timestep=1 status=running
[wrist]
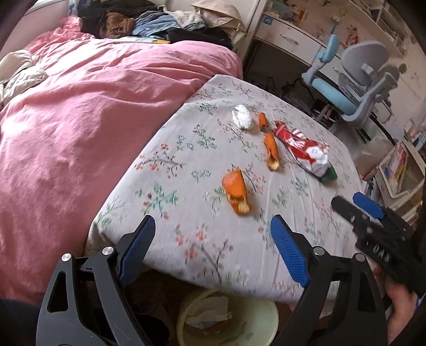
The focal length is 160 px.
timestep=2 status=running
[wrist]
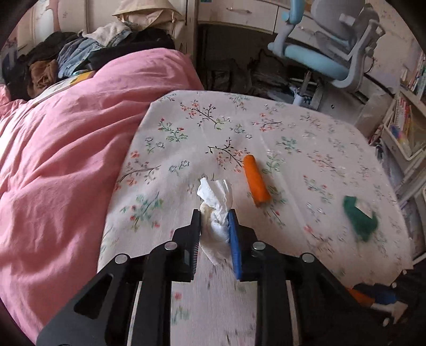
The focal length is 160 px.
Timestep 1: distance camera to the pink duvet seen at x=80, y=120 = 5.9 inches
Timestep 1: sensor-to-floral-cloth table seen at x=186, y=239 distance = 5.5 inches
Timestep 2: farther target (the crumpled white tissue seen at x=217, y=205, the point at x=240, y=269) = the crumpled white tissue seen at x=217, y=205
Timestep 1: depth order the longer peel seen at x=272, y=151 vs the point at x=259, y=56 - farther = the point at x=259, y=56
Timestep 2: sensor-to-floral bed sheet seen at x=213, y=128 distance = 8.8 inches
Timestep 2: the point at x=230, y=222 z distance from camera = 4.1 inches
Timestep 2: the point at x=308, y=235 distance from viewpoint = 5.5 inches
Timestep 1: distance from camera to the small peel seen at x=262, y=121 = 11.6 inches
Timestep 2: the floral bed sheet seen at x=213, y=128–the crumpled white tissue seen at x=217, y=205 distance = 5.4 inches
